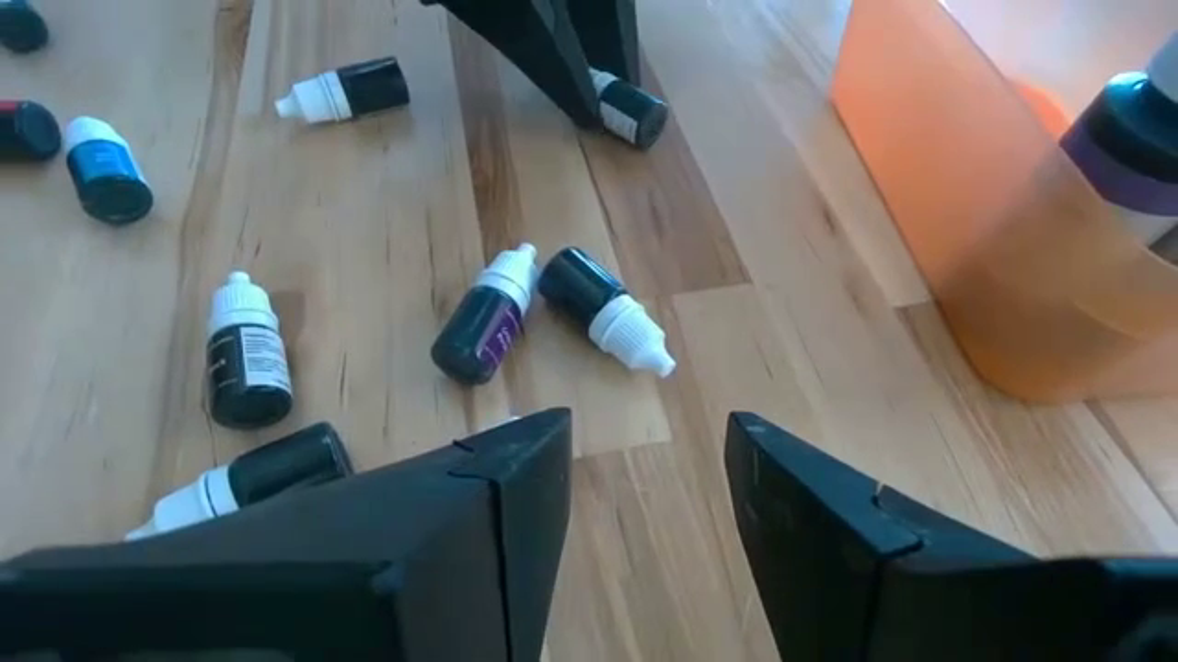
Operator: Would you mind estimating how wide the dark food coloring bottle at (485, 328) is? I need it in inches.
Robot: 0.7 in
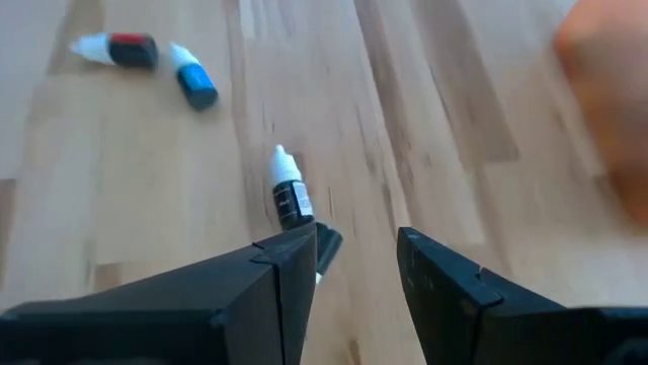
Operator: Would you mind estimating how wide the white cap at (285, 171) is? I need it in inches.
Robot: 0.6 in
